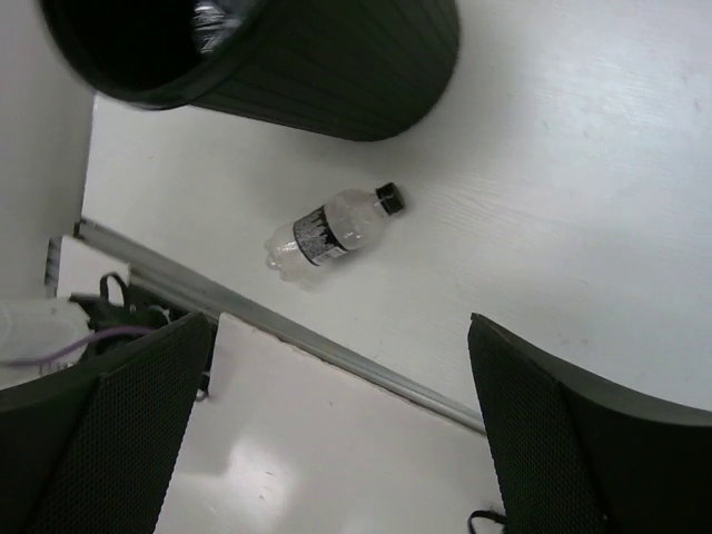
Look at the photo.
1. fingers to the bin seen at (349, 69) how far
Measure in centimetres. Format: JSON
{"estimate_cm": 19.5}
